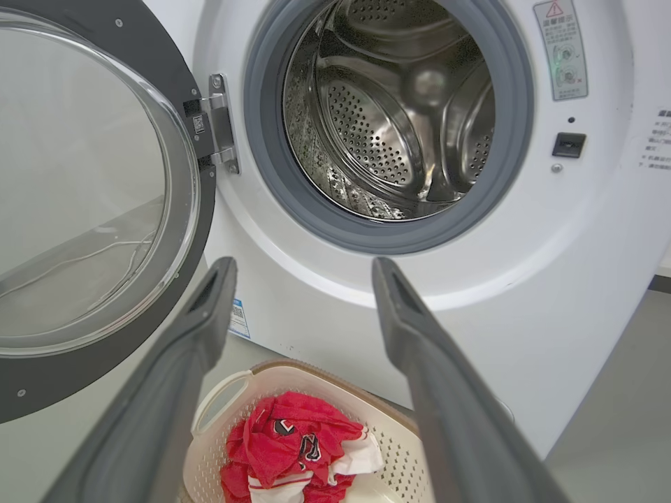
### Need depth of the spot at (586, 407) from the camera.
The depth of the spot at (586, 407) is 64.4 centimetres.

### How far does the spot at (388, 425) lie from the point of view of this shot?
From the viewpoint of this photo, the spot at (388, 425) is 48.2 centimetres away.

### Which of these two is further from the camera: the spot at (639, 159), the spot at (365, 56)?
When the spot at (639, 159) and the spot at (365, 56) are compared by camera distance, the farther is the spot at (365, 56).

